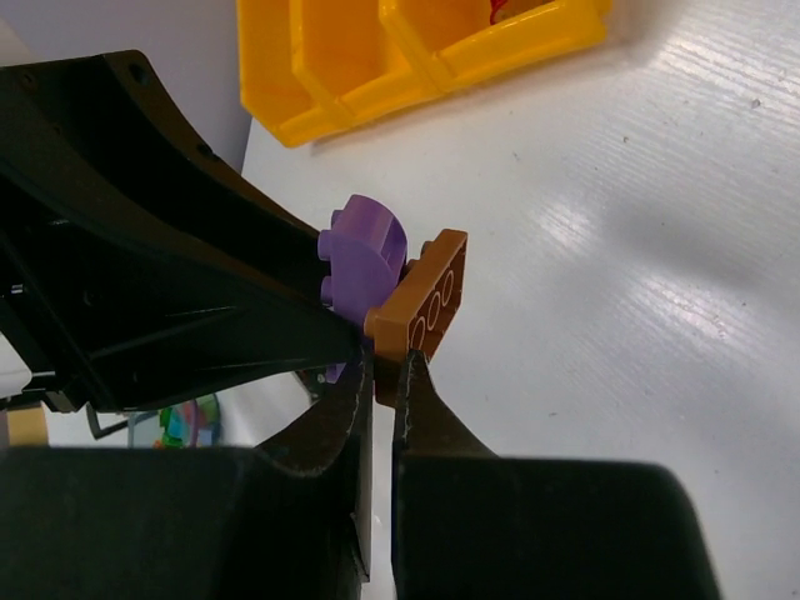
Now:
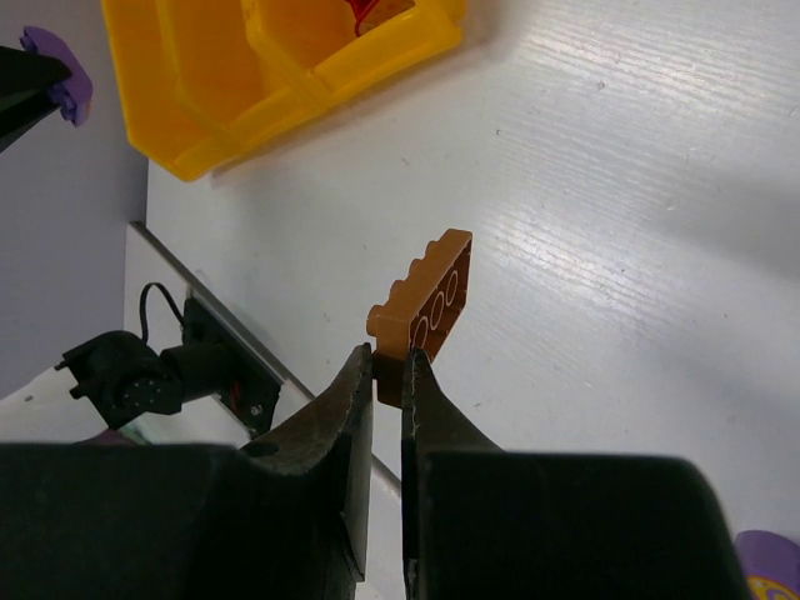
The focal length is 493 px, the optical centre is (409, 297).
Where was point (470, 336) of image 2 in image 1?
[557, 344]
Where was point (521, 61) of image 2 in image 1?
[666, 68]
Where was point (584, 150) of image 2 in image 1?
[722, 171]
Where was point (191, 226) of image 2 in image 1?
[285, 191]
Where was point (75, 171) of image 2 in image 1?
hidden
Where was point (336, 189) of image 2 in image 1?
[439, 174]
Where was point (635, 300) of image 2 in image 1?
[753, 338]
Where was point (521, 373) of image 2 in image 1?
[607, 390]
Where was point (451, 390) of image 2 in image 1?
[528, 394]
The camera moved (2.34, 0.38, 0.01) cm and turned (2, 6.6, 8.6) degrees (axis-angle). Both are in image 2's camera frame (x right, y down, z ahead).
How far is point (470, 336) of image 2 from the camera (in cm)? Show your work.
Same point in image 1: (557, 344)
Lens distortion: small
Without the rotation = (557, 344) rotated by (-2, -6.6, -8.6) degrees = (504, 342)
Shift in x = 504 - 470 = 34 px
Pixels from centre = 504 - 409 = 95 px
Depth = (focal length · move right - pixels from centre · move ahead) / shift = (493 · 2.34 - 95 · 0.01) / 34 = (1153.62 - 0.95) / 34 = 1152.67 / 34 = 33.9 cm
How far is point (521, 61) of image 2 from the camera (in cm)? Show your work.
Same point in image 1: (666, 68)
Lens distortion: small
Without the rotation = (666, 68) rotated by (-2, -6.6, -8.6) degrees = (562, 69)
Shift in x = 562 - 521 = 41 px
Pixels from centre = 562 - 409 = 153 px
Depth = (focal length · move right - pixels from centre · move ahead) / shift = (493 · 2.34 - 153 · 0.01) / 41 = (1153.62 - 1.53) / 41 = 1152.09 / 41 = 28.1 cm
